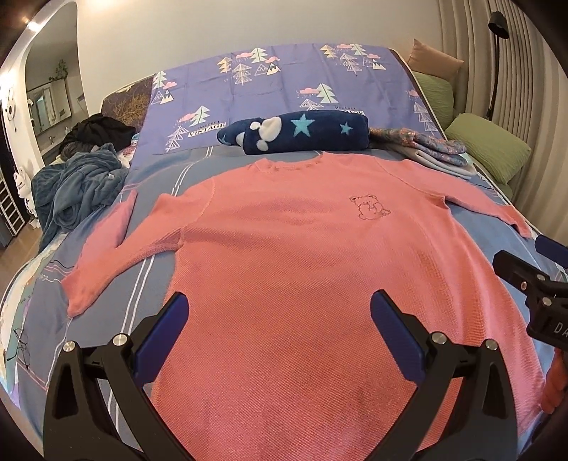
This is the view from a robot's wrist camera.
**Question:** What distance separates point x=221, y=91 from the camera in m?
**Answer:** approximately 0.894 metres

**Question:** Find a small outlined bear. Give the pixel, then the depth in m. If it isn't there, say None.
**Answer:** x=369, y=206, 0.278 metres

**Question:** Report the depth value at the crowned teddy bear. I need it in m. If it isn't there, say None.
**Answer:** None

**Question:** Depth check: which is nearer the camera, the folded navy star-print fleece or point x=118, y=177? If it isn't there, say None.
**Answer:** the folded navy star-print fleece

